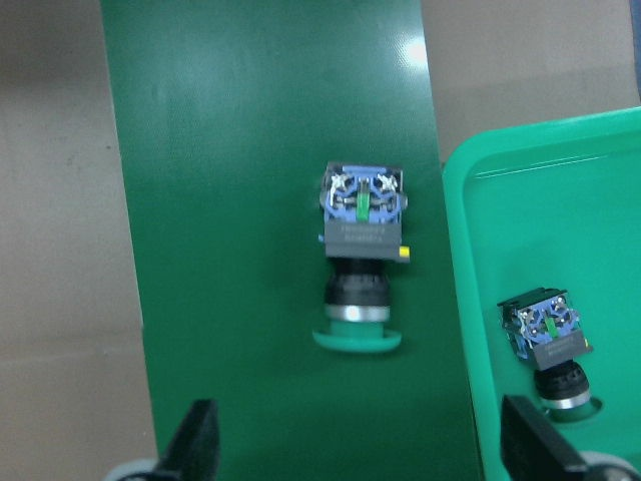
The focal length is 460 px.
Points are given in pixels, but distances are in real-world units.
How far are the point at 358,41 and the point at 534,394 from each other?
0.790ft

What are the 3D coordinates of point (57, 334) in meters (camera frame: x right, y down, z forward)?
(-0.159, 0.057, 0.273)

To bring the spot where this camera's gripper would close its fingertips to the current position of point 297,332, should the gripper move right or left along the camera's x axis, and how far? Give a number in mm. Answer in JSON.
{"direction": "left", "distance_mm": 24}

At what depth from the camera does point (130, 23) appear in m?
0.20

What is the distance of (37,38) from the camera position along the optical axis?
10.70 inches

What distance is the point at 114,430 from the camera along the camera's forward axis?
0.904ft

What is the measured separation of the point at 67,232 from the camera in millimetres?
273

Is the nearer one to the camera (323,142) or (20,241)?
(323,142)

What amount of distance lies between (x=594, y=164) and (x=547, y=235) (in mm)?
56

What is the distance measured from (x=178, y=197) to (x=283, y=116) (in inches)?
2.37

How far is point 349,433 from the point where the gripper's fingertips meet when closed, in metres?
0.07

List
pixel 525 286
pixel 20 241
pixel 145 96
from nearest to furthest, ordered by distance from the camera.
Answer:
1. pixel 145 96
2. pixel 20 241
3. pixel 525 286

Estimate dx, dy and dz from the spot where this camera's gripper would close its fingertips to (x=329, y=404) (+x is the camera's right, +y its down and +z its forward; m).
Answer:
(-0.010, 0.018, 0.056)

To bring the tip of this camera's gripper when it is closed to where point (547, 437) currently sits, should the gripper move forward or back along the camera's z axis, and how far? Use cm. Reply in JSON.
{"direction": "back", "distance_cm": 4.2}

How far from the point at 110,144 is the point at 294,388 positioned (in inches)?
7.09

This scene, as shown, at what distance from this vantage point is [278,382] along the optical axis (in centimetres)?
21.3

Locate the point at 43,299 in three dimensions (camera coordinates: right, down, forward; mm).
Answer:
(-167, 36, 272)

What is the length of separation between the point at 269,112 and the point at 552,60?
0.670 feet

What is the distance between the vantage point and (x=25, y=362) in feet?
0.89

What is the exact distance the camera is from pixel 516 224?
296mm

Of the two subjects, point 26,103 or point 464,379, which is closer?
point 464,379

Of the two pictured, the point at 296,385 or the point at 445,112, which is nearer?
the point at 296,385

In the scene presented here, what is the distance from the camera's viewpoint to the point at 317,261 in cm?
21.4

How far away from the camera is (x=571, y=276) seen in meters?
0.30

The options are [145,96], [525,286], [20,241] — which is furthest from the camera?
[525,286]

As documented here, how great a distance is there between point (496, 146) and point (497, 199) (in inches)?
1.68

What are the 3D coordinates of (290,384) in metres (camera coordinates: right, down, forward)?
(-0.016, 0.068, 0.213)
